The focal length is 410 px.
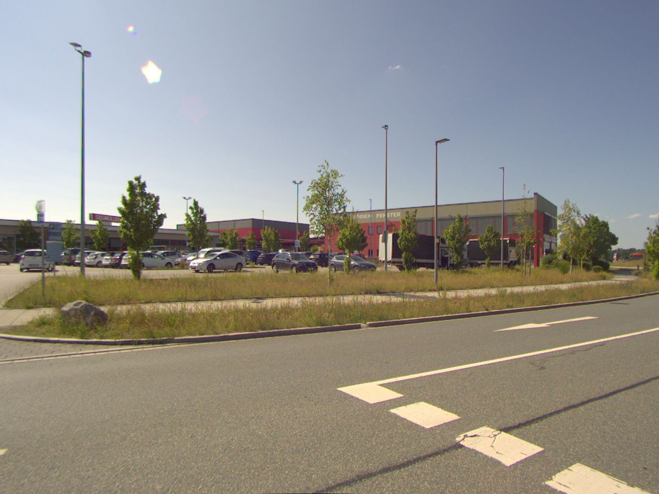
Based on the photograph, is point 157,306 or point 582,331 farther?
point 157,306

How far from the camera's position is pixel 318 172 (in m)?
18.1

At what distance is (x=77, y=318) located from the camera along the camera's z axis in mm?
7784

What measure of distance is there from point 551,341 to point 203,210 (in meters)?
32.4

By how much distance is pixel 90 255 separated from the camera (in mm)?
37810

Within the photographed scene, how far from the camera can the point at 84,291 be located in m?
11.7

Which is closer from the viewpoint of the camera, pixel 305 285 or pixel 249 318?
pixel 249 318

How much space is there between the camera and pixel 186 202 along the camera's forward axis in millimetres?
35629

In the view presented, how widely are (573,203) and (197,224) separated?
3590cm

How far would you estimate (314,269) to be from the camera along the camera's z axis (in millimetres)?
26336

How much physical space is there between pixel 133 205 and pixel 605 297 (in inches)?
863

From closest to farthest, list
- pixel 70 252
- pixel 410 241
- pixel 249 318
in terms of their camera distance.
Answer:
pixel 249 318 → pixel 410 241 → pixel 70 252

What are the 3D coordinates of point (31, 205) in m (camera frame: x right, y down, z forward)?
(-8.72, -1.16, 11.47)

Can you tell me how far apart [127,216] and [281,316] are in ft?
42.8

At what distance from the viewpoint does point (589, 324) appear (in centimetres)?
996

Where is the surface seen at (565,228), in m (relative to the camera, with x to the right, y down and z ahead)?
(22.27, -1.71, 39.50)

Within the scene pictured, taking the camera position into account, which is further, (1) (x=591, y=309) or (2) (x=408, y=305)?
(1) (x=591, y=309)

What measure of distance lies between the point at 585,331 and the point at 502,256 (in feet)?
128

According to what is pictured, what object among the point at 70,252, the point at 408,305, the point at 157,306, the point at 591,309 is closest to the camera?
the point at 157,306

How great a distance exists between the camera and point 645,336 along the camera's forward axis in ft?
26.6

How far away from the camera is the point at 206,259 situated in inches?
1152

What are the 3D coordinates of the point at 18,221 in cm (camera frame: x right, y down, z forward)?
(-4846, -379, 6107)

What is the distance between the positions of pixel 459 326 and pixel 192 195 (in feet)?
102
